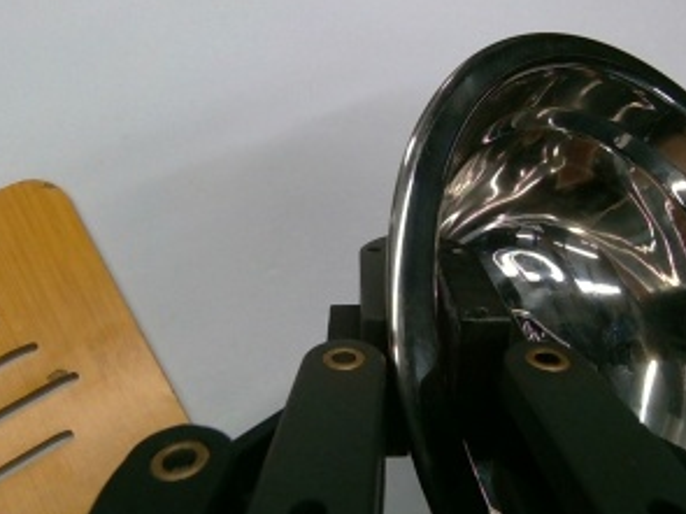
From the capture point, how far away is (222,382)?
6.65 inches

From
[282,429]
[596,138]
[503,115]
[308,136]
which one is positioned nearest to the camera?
[282,429]

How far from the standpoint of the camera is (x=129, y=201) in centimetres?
19.0

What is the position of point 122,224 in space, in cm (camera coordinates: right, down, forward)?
(-7.9, -1.2, 18.6)

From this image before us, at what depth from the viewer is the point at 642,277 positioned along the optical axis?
0.169 metres

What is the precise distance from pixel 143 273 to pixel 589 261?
0.156 metres

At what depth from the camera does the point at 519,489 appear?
0.228ft

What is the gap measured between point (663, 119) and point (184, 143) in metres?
0.173

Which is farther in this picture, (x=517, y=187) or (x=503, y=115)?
(x=517, y=187)

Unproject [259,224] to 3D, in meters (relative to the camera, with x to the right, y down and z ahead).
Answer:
(-0.031, -0.012, 0.193)

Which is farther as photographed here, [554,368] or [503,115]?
[503,115]

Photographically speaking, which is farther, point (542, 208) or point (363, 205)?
point (363, 205)

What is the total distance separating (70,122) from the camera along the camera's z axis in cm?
19.9

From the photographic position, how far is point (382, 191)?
204mm

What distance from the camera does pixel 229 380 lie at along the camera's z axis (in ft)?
0.557

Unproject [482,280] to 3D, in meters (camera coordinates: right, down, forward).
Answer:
(0.025, 0.004, 0.087)

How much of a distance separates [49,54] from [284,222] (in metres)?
0.121

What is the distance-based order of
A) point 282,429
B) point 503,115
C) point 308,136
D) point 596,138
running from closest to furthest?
point 282,429, point 503,115, point 596,138, point 308,136

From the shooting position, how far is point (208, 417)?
164 mm

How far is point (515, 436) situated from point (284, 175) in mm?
151

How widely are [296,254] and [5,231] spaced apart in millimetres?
98

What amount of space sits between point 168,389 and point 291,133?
0.359 feet

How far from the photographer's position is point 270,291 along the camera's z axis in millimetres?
183
